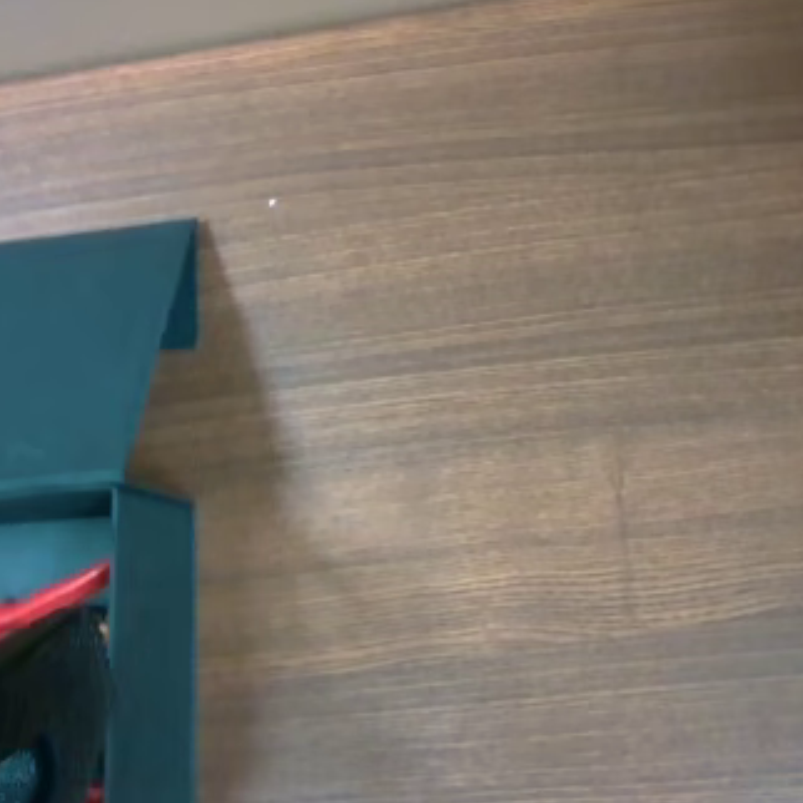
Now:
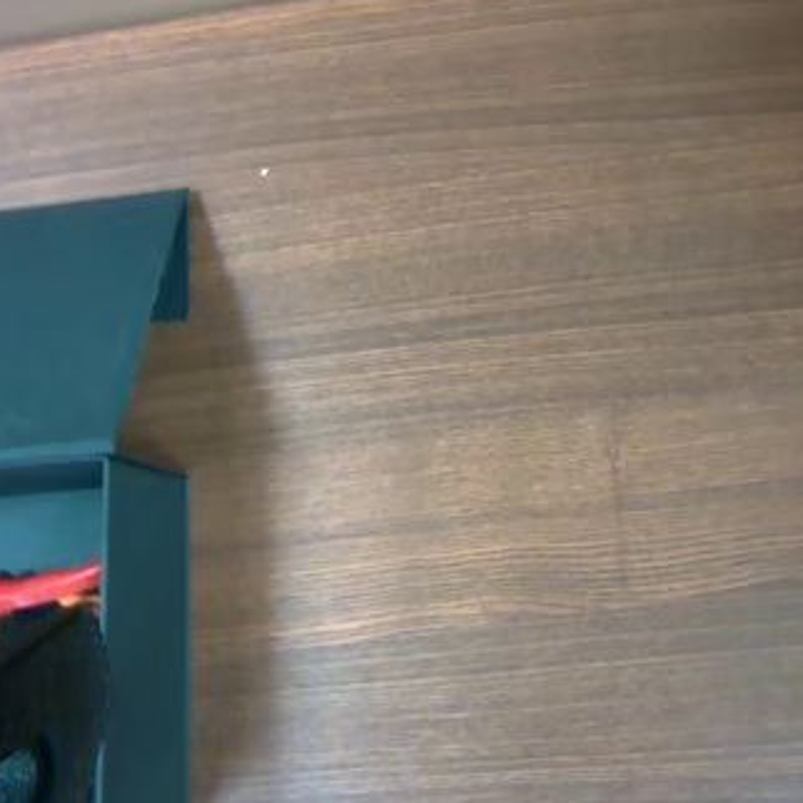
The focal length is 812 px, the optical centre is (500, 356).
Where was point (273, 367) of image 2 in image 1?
[280, 395]
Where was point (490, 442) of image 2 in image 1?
[495, 470]
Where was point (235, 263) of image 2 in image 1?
[243, 292]
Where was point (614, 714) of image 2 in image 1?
[620, 743]
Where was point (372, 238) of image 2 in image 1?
[378, 267]
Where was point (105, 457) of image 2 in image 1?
[114, 486]
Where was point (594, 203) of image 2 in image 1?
[598, 232]
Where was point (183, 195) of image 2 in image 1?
[192, 226]
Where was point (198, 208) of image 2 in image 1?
[206, 238]
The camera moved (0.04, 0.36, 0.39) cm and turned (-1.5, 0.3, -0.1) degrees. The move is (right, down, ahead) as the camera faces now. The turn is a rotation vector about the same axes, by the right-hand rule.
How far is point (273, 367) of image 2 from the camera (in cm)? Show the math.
Same point in image 1: (280, 395)
Lens distortion: small
Corrected for the turn = (280, 395) rotated by (1.5, -0.3, 0.1) degrees = (276, 373)
Shift in y = 373 - 367 = 6 px, too small to triangulate
Estimated depth ≈ 44.5 cm
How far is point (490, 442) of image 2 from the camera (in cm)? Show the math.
Same point in image 1: (495, 470)
Lens distortion: small
Corrected for the turn = (495, 470) rotated by (1.5, -0.3, 0.1) degrees = (491, 448)
Shift in y = 448 - 442 = 6 px, too small to triangulate
Estimated depth ≈ 42.9 cm
